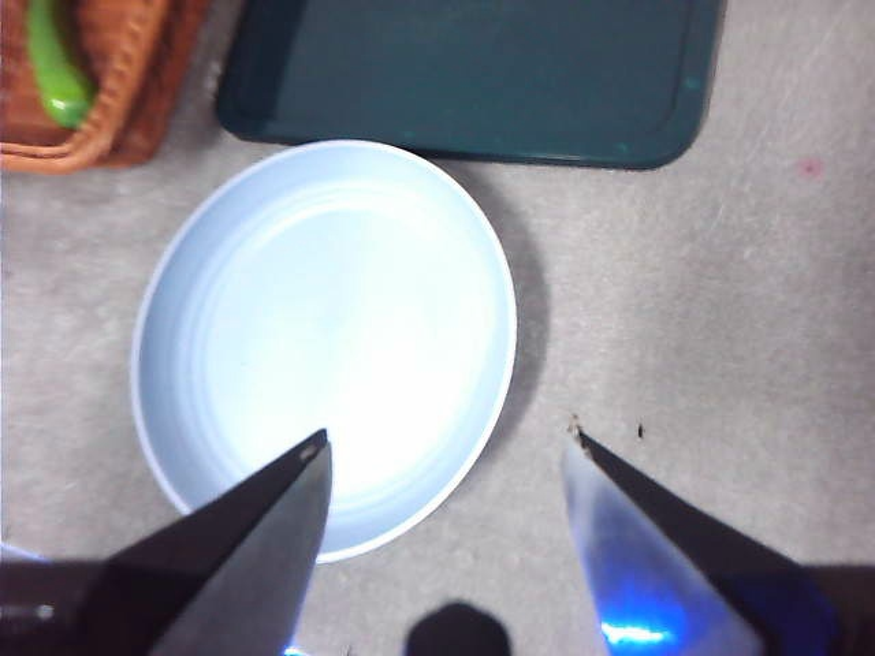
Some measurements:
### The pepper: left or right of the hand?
Left

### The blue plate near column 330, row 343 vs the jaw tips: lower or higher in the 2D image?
Higher

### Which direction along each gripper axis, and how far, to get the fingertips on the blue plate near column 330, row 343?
5.9 centimetres to the left, 4.9 centimetres down and 17.2 centimetres forward

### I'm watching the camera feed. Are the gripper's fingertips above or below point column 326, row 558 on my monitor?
Above

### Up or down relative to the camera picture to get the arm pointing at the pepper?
Up

